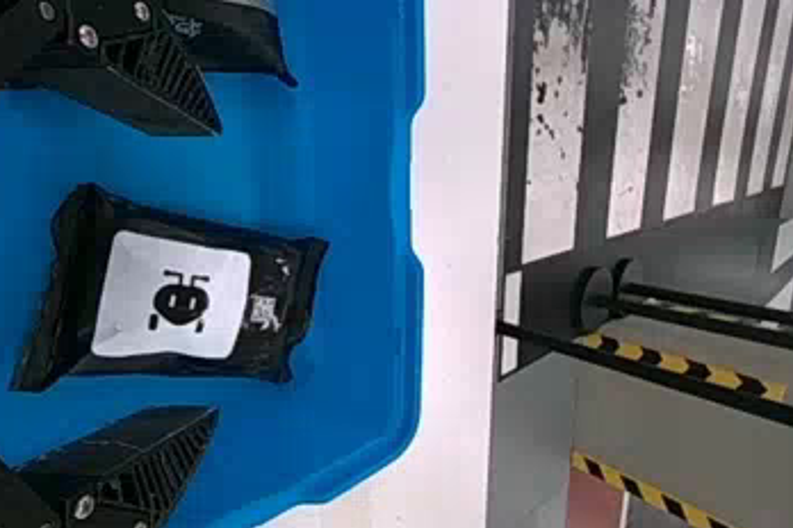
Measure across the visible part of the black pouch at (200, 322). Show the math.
Actual size ≈ 12.3 cm
Opposite edges: (50, 286), (293, 345)
Size in pixels = √((293 - 50)² + (345 - 286)²) = 250 px
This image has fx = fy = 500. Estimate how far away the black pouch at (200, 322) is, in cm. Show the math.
Distance from the camera = focal length · actual size / size in pixels = 500 · 12.3 / 250 = 24.6 cm
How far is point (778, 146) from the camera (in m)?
4.577
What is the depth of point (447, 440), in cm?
45.7
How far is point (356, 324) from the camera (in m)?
0.300
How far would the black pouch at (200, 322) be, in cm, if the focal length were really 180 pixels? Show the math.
Distance from the camera = focal length · actual size / size in pixels = 180 · 12.3 / 250 = 8.9 cm
